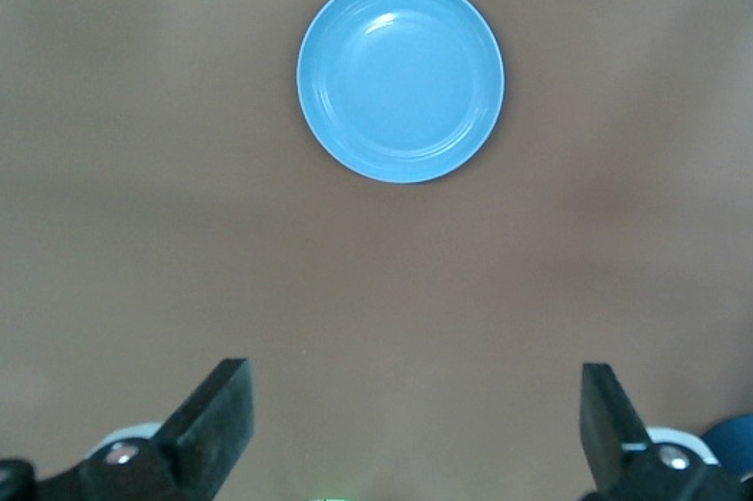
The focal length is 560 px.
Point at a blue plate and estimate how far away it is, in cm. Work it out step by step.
Position in the image: (399, 61)
Opposite edges: (298, 79), (503, 79)
Size in pixels = 503 - 298 = 205 px
Real size ~ 19.8 cm
Distance from the camera = focal length * real size / size in pixels = 560 * 19.8 / 205 = 54.1 cm
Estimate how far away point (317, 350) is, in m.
0.63
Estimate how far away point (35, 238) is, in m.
0.61
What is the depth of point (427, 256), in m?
0.60
